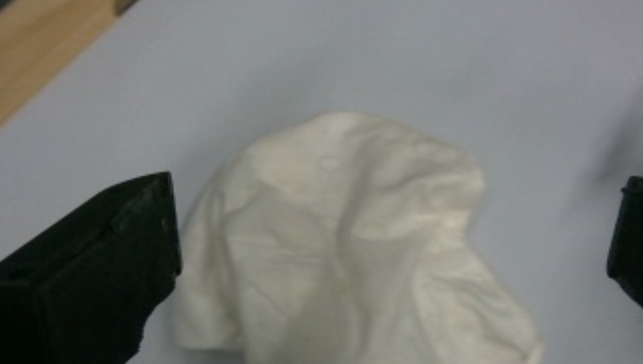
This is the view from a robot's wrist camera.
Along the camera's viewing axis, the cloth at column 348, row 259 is 10 inches out.
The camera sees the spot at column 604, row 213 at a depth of 11 inches.
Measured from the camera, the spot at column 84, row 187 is 11 inches away.
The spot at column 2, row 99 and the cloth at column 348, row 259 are 11 inches apart.
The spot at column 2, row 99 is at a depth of 13 inches.
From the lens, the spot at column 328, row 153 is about 12 inches away.
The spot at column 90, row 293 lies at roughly 3 inches from the camera.
